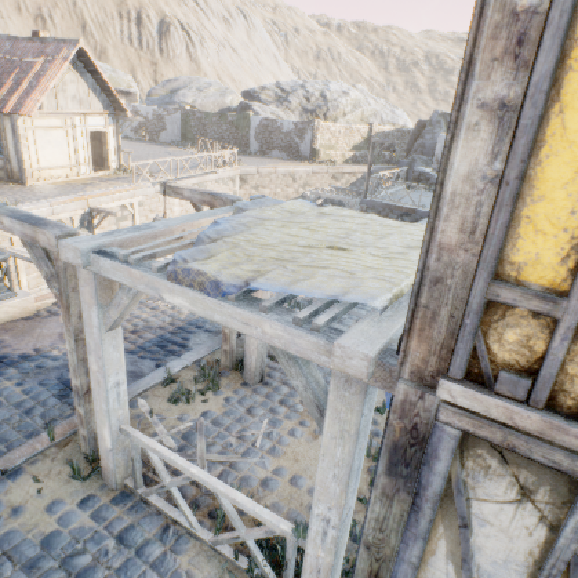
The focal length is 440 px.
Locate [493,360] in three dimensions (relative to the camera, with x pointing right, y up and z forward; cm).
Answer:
(102, -36, 220)

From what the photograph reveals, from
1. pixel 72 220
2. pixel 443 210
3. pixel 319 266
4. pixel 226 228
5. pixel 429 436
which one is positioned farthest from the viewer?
pixel 72 220

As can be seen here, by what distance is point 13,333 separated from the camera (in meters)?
8.20

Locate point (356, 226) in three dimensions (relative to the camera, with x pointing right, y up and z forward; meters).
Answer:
(0.76, 0.69, 5.05)

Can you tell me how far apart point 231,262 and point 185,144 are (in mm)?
39502

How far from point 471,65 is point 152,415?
19.3 feet

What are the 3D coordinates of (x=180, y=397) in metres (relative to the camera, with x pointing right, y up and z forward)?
(-1.68, -1.69, 6.70)

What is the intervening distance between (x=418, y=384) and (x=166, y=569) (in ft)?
11.6

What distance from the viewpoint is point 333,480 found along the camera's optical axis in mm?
3176

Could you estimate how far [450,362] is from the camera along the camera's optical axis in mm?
2324

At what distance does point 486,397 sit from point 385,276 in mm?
1532

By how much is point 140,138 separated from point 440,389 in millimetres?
43526

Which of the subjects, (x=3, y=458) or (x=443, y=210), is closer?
(x=443, y=210)

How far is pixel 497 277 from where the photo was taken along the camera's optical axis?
209 centimetres

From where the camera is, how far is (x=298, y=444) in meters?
6.12

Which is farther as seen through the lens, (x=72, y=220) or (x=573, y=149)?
(x=72, y=220)

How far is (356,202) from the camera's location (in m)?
24.3

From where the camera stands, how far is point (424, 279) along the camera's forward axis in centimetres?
228

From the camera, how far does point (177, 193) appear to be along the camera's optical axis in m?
7.01

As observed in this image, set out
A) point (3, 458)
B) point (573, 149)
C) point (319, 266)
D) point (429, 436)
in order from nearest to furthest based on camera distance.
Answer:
point (573, 149)
point (429, 436)
point (319, 266)
point (3, 458)

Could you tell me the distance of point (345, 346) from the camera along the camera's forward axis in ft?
8.76

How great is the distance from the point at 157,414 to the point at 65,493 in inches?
64.8

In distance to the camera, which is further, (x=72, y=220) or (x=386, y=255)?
(x=72, y=220)
